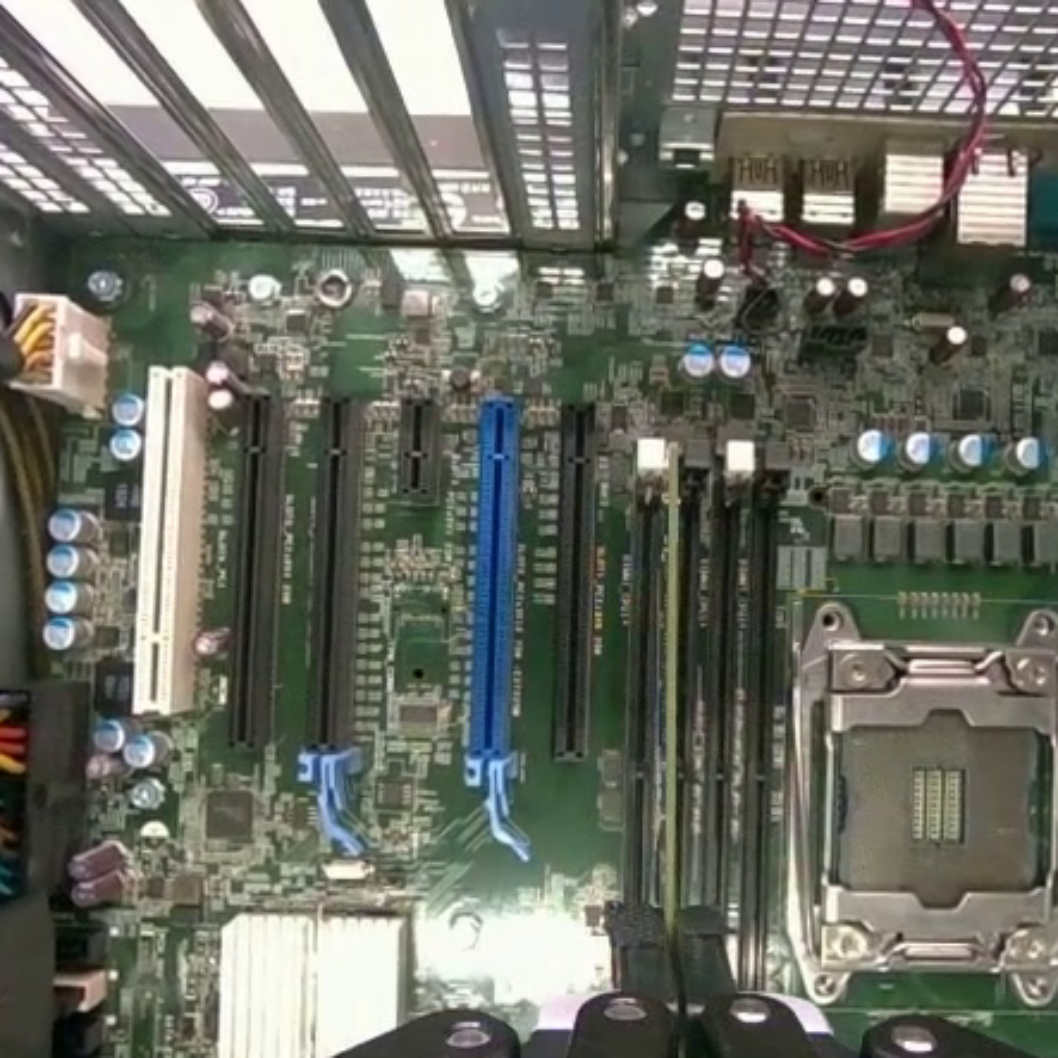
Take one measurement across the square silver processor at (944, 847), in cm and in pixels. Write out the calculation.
Real size ≈ 8.4 cm
Edges: (943, 967), (946, 645)
Size in pixels = √((946 − 943)² + (967 − 645)²) = 322 px
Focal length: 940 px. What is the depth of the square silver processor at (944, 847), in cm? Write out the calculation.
Distance from the camera = focal length × real size / size in pixels = 940 × 8.4 / 322 = 24.5 cm
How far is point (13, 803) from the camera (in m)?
0.222
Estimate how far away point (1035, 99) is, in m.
0.210
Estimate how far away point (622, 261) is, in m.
0.254
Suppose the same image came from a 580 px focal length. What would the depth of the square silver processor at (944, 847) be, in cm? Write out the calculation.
Distance from the camera = focal length × real size / size in pixels = 580 × 8.4 / 322 = 15.1 cm
